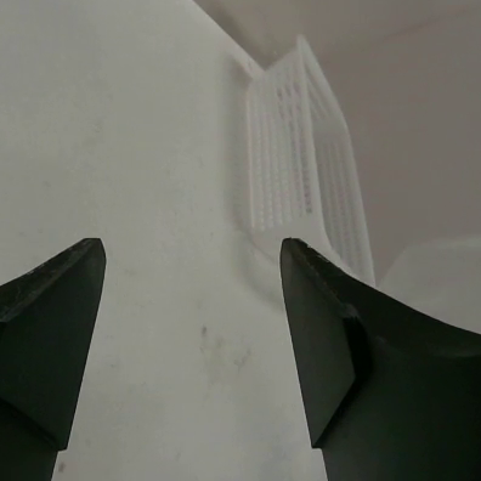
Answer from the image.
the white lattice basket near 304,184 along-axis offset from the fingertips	0.292 meters
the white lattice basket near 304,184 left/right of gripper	right
